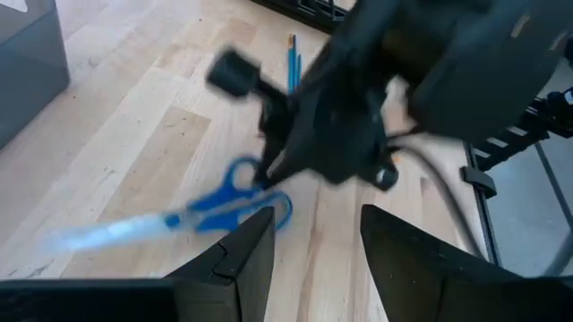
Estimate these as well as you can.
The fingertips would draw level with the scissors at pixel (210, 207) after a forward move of 15 centimeters.
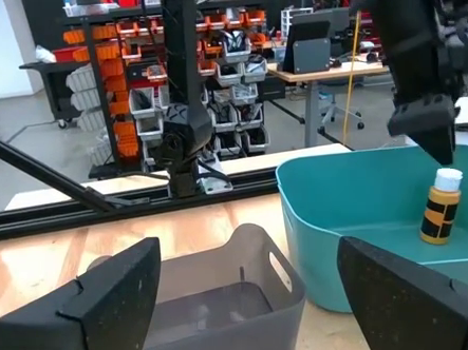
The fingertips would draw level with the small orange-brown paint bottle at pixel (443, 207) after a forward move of 30 centimeters.
